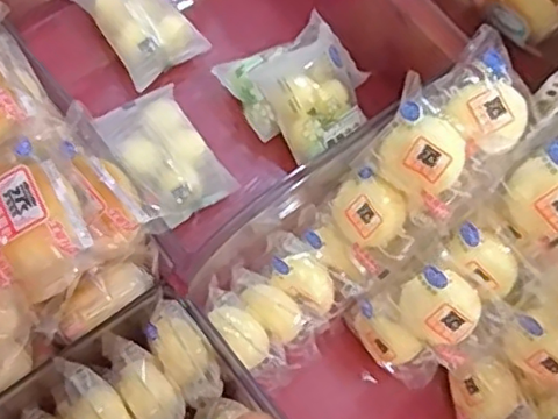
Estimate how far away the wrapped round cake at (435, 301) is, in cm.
54.3
